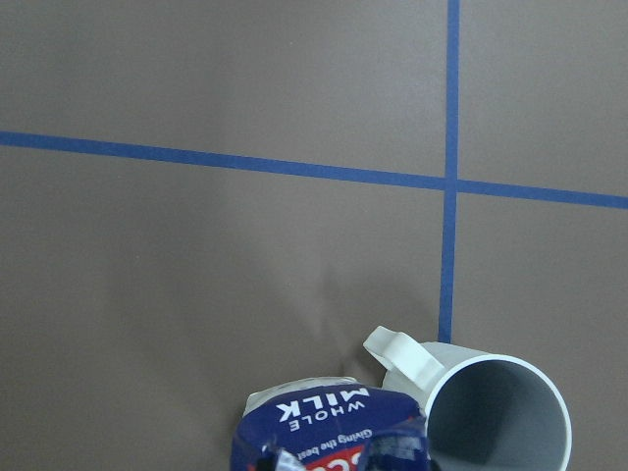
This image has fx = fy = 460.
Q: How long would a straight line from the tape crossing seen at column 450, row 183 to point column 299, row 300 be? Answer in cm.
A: roughly 14.7cm
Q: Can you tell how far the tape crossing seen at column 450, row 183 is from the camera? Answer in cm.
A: Maybe 35.4cm.
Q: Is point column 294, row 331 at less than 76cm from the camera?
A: yes
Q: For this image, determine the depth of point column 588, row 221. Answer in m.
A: 0.363m.
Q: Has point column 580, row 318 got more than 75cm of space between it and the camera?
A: no
